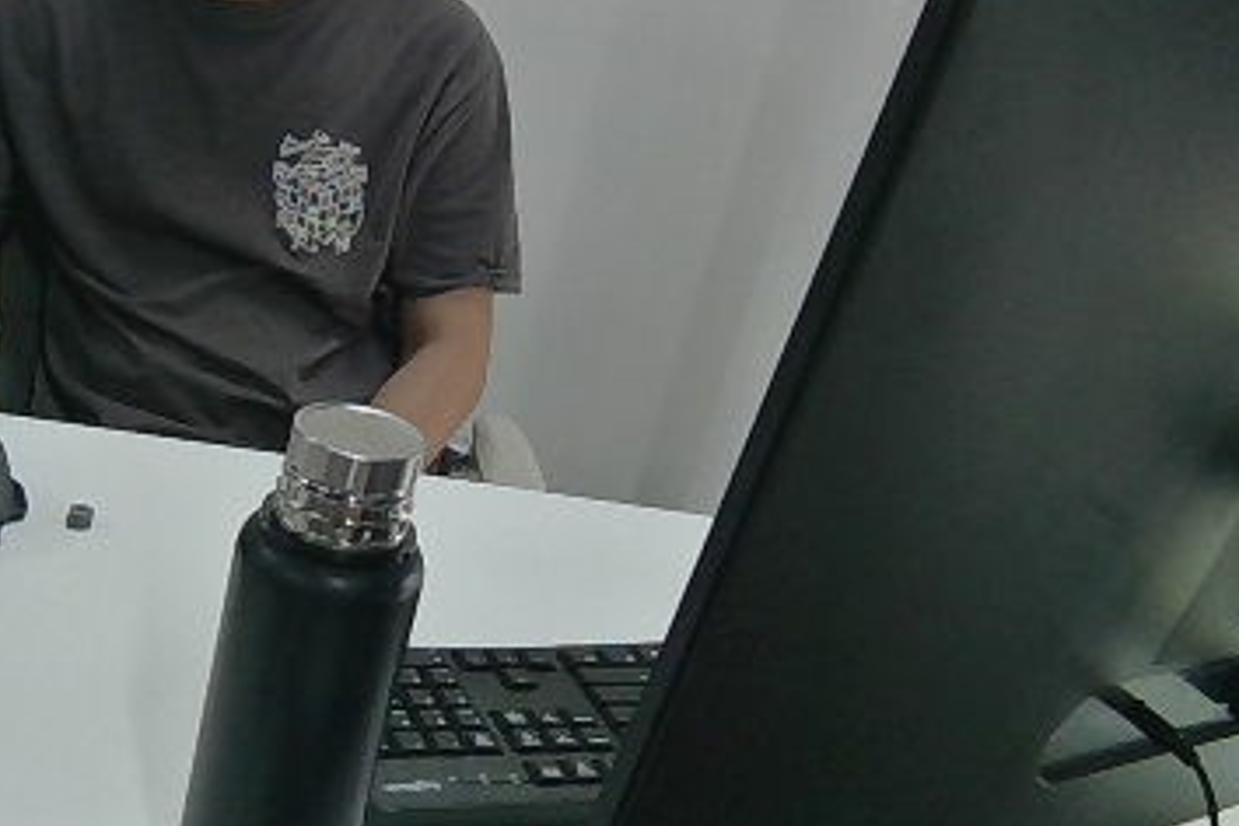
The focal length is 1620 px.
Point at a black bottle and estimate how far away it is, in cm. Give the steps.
Location: (288, 698)
Endpoints: (211, 670), (386, 708)
Size in pixels = √((386 − 211)² + (708 − 670)²) = 179 px
True size ≈ 6.6 cm
Distance = focal length × true size ÷ size in pixels = 1620 × 6.6 ÷ 179 = 59.7 cm
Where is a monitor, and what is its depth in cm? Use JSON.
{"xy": [1104, 449], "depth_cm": 46.2}
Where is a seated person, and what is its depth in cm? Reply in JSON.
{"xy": [229, 138], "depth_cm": 135.1}
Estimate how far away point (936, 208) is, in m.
0.374
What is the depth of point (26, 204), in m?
1.390
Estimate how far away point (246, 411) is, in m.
1.336
